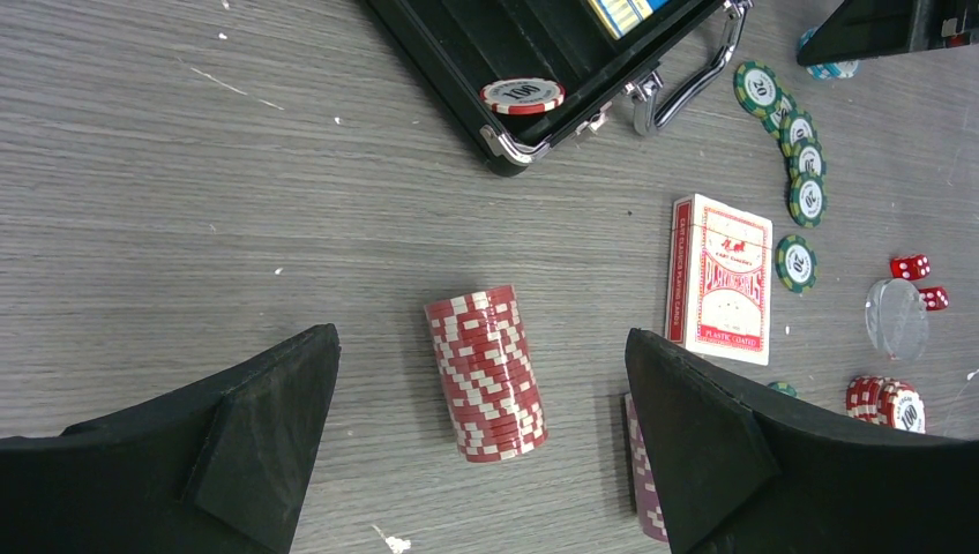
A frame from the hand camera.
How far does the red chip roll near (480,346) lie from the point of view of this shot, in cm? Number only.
19.9
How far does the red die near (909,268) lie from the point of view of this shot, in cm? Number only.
38.0
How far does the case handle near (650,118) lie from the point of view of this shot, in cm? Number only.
27.9
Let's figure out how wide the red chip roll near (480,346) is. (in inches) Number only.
1.5
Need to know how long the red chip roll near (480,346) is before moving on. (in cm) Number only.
6.7
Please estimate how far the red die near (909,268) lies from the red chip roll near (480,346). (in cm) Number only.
37.6
